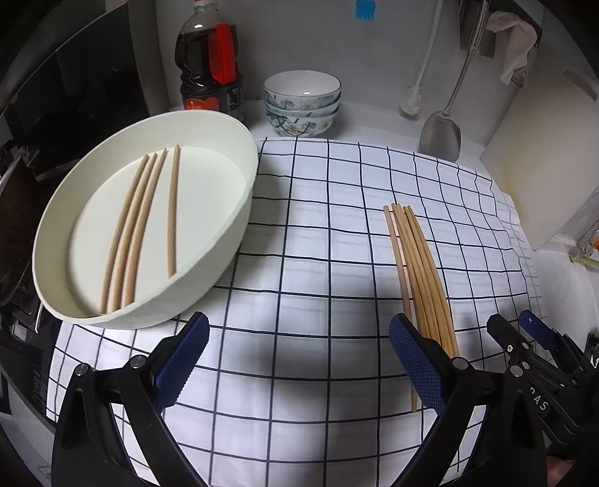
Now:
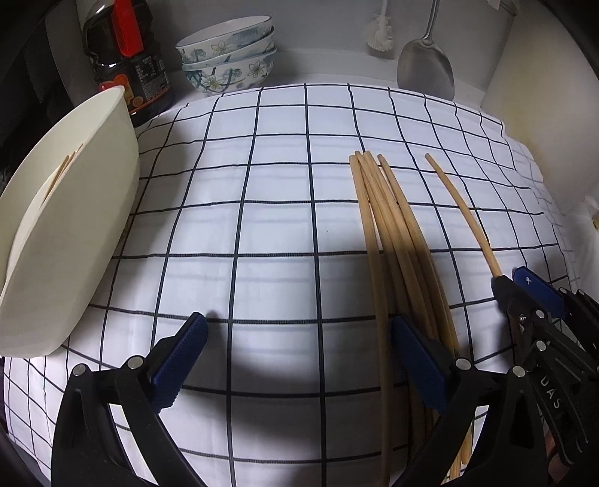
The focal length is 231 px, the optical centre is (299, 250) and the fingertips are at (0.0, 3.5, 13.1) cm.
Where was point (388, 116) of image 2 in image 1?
[411, 176]
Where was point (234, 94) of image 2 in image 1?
[307, 141]
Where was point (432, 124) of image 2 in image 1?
[439, 183]
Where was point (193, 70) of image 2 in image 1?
[279, 114]
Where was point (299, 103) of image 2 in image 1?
[356, 161]
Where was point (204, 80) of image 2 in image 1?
[286, 124]
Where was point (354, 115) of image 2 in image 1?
[390, 174]
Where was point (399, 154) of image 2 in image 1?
[416, 205]
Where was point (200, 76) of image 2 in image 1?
[283, 121]
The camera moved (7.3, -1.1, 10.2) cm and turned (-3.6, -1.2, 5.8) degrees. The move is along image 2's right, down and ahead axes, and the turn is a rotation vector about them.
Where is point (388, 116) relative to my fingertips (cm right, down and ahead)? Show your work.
Match in image 1: (411, 176)
Lens distortion: too large to triangulate
Estimated depth ~ 19.6 cm
Right of the camera ~ 9.2 cm
Down from the camera ~ -13.9 cm
Offset = (right, down, depth) - fingertips = (9.2, -13.9, 19.6) - (0.0, 3.5, 13.1) = (9.2, -17.4, 6.5) cm
Would the fingertips close on that exact spot? no
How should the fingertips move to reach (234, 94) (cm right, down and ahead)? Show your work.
Match in image 1: (307, 141)
Lens distortion: too large to triangulate
Estimated depth ~ 19.9 cm
Right of the camera ~ -7.0 cm
Down from the camera ~ -16.7 cm
Offset = (right, down, depth) - fingertips = (-7.0, -16.7, 19.9) - (0.0, 3.5, 13.1) = (-7.0, -20.2, 6.8) cm
Would the fingertips close on that exact spot? no
